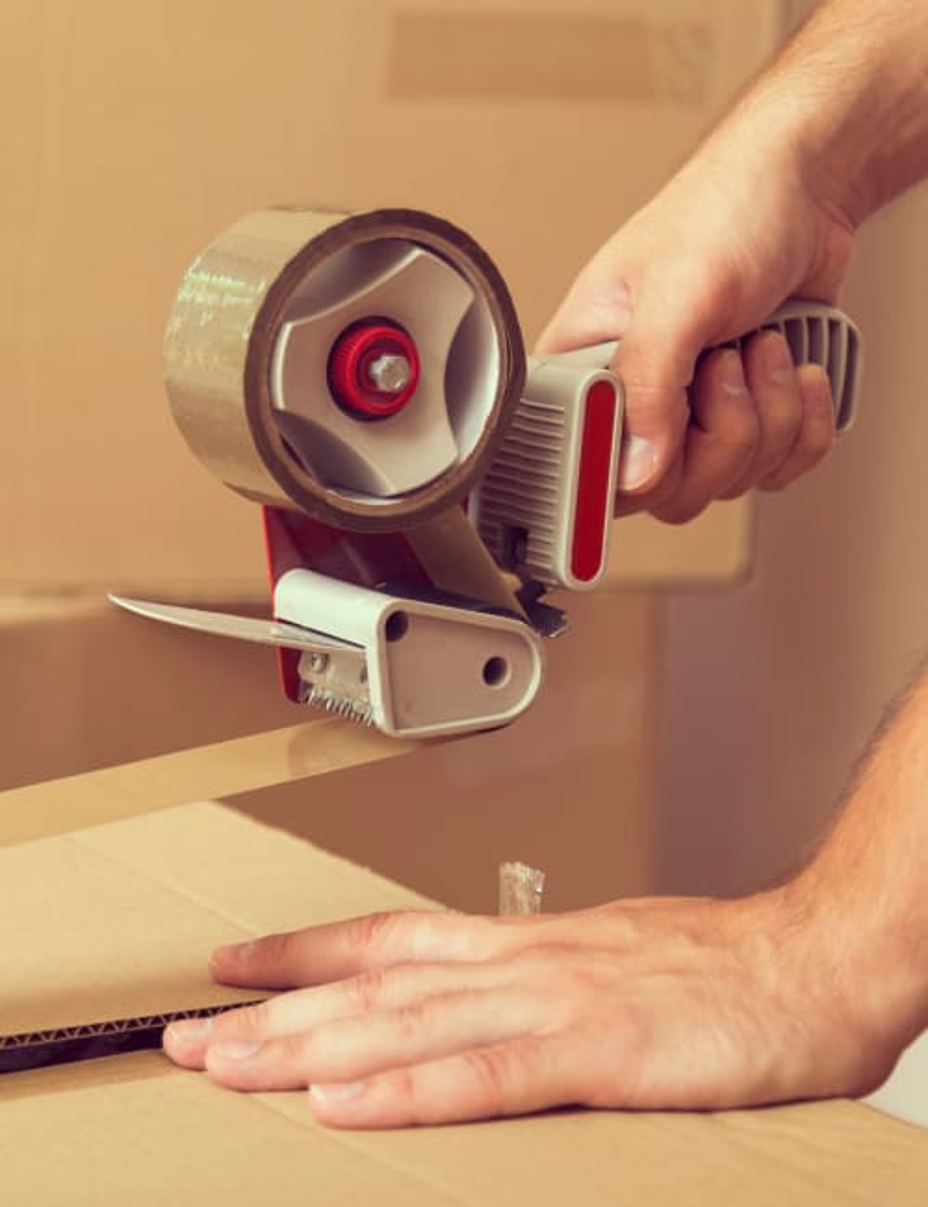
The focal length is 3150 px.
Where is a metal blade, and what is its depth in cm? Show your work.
Location: (240, 626)
Opposite edges: (110, 598), (362, 652)
Span in pixels = sqrt((362 - 110)^2 + (652 - 598)^2) = 258 px
Real span ≈ 7.5 cm
Depth = focal length * real span / span in pixels = 3150 * 7.5 / 258 = 91.6 cm
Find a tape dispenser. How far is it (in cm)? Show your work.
Location: (409, 459)
Opposite edges: (231, 231), (542, 676)
Span in pixels = sqrt((542 - 231)^2 + (676 - 231)^2) = 543 px
Real span ≈ 15.6 cm
Depth = focal length * real span / span in pixels = 3150 * 15.6 / 543 = 90.5 cm
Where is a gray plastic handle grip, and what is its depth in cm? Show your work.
Location: (804, 344)
Opposite edges: (559, 355), (860, 351)
Span in pixels = sqrt((860 - 559)^2 + (355 - 351)^2) = 301 px
Real span ≈ 10.2 cm
Depth = focal length * real span / span in pixels = 3150 * 10.2 / 301 = 106.7 cm
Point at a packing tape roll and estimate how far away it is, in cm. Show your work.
Location: (251, 335)
Opposite edges: (169, 335), (522, 387)
Span in pixels = sqrt((522 - 169)^2 + (387 - 335)^2) = 357 px
Real span ≈ 10.0 cm
Depth = focal length * real span / span in pixels = 3150 * 10.0 / 357 = 88.2 cm
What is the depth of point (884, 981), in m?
0.896
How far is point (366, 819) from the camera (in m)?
1.426
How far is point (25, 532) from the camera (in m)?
1.325
